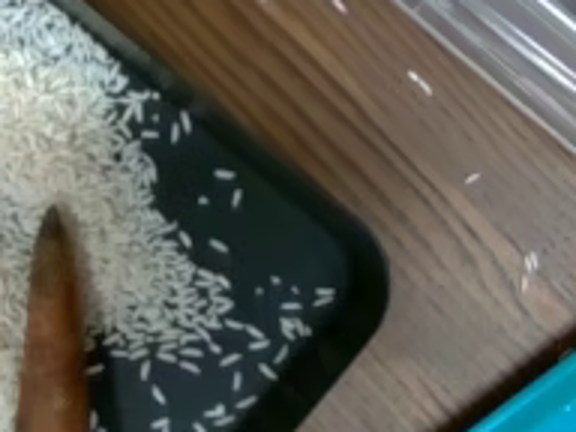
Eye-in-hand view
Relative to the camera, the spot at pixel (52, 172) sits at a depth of 33.3cm.
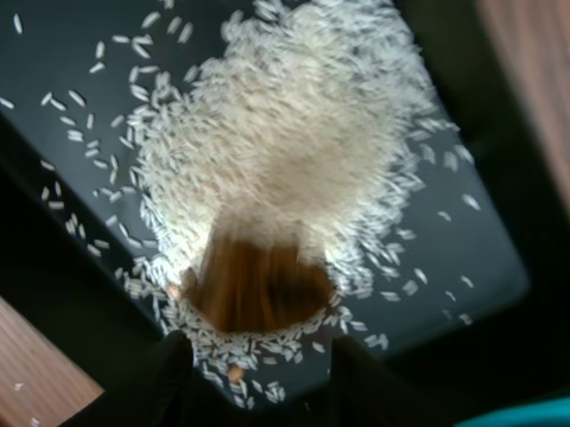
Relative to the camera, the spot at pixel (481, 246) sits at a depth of 17.1cm.
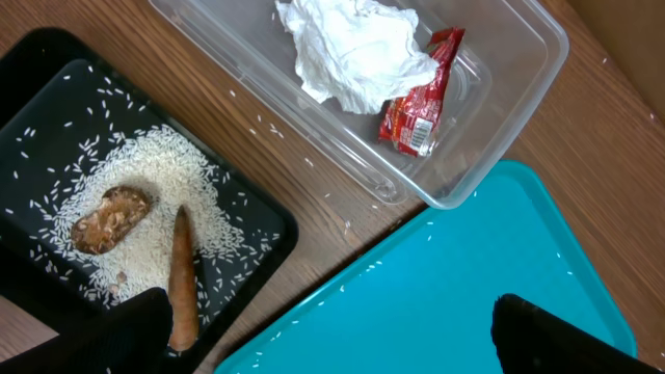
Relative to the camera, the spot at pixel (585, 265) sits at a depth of 37.9cm.
